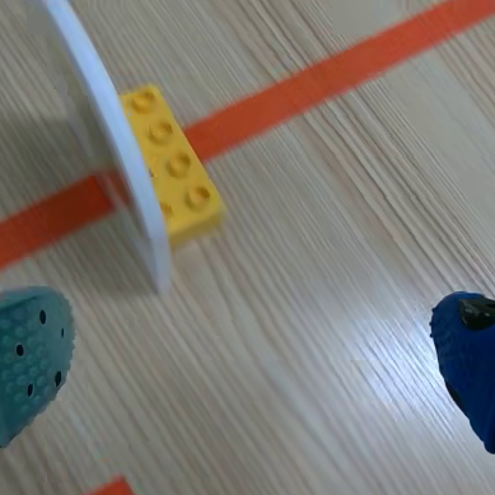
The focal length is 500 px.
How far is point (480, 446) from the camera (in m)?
0.223
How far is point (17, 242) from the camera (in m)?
0.212
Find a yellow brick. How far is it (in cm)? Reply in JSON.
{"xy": [187, 196], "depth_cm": 20.1}
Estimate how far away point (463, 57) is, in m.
0.266
